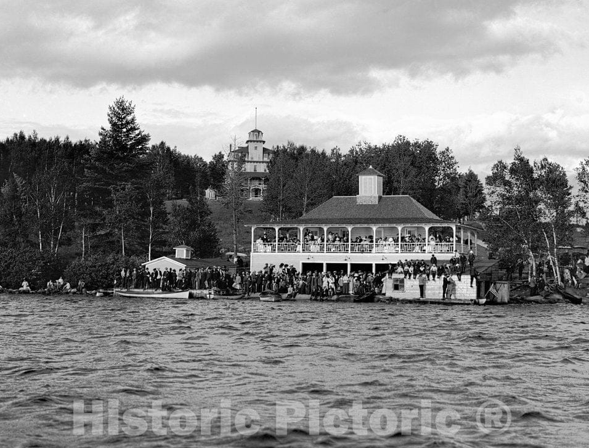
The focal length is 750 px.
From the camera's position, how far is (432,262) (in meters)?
43.7

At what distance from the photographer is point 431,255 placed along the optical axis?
47.7 metres

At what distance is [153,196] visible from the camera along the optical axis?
67578 millimetres

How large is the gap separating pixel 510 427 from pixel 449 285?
94.6 feet

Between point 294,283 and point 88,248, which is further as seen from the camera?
point 88,248

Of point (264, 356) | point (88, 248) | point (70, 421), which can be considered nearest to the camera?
point (70, 421)

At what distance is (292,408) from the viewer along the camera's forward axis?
1512cm

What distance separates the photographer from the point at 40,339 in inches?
1022

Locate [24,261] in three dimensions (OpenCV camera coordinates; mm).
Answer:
(-20166, 2806, 56070)

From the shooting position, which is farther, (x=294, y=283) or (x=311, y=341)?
(x=294, y=283)

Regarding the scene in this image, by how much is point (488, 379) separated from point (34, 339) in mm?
15616

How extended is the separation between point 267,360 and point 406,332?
28.0 feet

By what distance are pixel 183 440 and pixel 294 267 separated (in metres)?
36.8

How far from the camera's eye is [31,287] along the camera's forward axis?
56.1 meters

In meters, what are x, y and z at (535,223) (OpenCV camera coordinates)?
(16.28, -0.04, 50.97)

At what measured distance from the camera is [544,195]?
166ft

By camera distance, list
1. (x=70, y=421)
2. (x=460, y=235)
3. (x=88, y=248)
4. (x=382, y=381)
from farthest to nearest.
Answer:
(x=88, y=248), (x=460, y=235), (x=382, y=381), (x=70, y=421)

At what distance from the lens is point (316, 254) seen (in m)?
50.8

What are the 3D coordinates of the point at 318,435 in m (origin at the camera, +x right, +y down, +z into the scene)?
(0.42, 3.67, 13.07)

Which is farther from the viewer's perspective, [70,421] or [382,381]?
[382,381]

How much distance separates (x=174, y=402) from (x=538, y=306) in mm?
30408

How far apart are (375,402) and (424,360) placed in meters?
5.94

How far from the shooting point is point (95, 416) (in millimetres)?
14338
